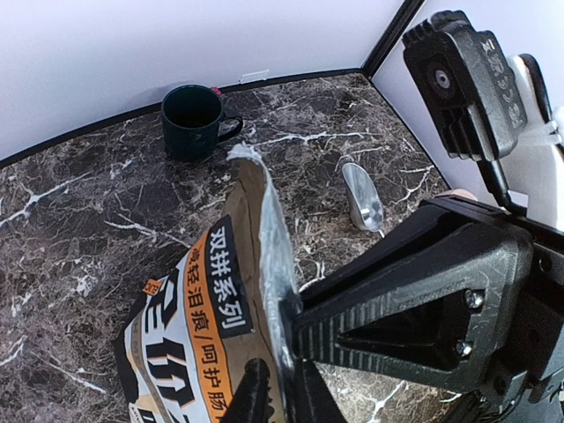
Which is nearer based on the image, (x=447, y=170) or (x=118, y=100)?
(x=118, y=100)

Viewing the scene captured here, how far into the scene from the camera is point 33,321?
293 mm

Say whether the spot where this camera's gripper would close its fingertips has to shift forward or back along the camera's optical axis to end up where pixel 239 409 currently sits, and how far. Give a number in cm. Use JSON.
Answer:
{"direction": "back", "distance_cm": 2.9}

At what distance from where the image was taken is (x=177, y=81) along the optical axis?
0.490 m

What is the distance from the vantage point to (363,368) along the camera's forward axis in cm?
9.6

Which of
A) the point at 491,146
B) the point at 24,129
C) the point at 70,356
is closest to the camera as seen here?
the point at 491,146

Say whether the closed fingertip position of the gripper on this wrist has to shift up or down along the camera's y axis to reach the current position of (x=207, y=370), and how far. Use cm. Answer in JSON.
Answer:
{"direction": "down", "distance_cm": 2.2}

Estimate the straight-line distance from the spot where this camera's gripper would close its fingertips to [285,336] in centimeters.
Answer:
1.3

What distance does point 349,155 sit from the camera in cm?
55.1

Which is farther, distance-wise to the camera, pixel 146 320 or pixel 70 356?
pixel 70 356

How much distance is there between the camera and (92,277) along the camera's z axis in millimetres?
345

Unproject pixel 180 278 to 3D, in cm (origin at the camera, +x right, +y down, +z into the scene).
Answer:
(-5.1, 3.6, 15.5)

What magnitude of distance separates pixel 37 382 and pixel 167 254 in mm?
261

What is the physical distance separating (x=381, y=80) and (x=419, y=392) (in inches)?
28.70

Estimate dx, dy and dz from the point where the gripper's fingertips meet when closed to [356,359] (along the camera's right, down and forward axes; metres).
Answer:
(0.026, -0.003, 0.003)

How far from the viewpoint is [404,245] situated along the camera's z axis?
4.25 inches

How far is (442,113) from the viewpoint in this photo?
0.317ft

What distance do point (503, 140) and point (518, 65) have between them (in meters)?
0.028

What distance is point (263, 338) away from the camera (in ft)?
0.359

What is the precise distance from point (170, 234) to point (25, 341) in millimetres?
260

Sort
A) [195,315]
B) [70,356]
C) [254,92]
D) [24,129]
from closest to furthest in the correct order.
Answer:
[195,315]
[70,356]
[24,129]
[254,92]

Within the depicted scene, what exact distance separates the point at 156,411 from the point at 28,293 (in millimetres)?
289

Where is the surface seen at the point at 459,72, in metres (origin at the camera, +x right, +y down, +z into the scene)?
(0.060, -0.045, 0.078)

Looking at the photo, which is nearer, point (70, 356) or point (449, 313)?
point (449, 313)

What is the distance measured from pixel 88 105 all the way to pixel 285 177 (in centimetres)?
35.7

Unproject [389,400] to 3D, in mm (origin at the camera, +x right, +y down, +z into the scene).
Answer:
(173, 283, 373)

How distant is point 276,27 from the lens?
0.487m
